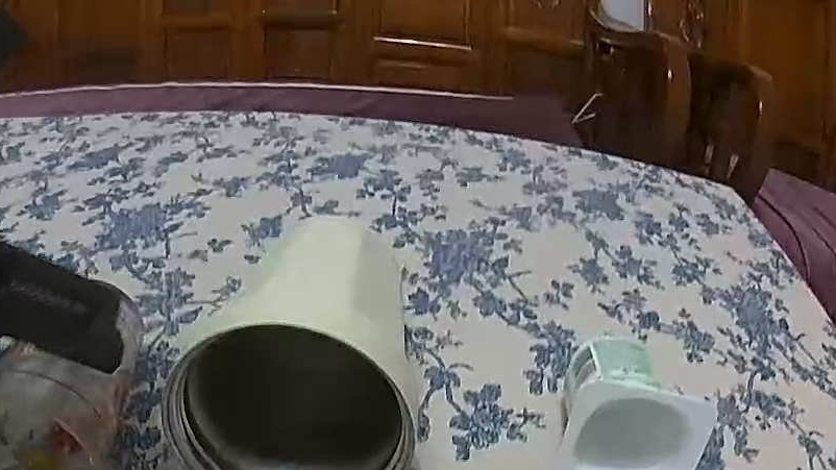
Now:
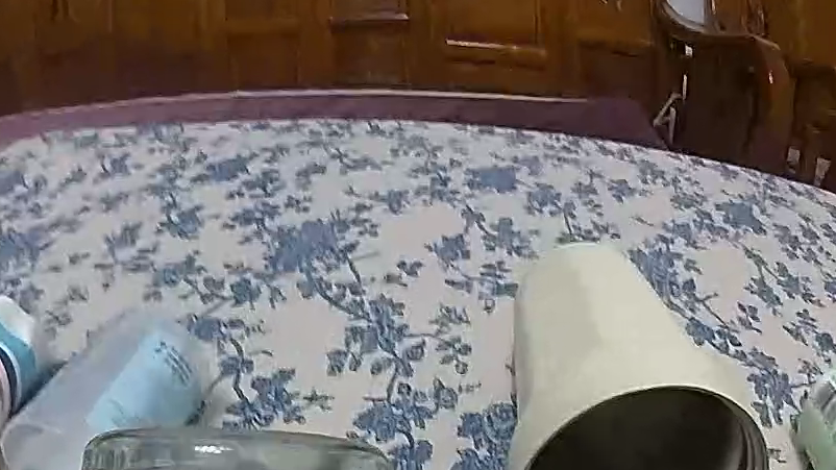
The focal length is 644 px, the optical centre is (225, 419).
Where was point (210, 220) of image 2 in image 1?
[67, 203]
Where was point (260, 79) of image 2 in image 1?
[192, 71]
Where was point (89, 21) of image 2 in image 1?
[37, 11]
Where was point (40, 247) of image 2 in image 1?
out of view
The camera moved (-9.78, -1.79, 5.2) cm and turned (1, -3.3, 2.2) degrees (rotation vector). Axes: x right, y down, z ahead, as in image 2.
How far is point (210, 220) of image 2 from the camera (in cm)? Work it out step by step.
In image 1: (67, 203)
Lens distortion: too large to triangulate
Depth ≈ 46.2 cm
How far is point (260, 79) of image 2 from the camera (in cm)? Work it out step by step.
In image 1: (192, 71)
Lens distortion: too large to triangulate
Depth ≈ 120.3 cm
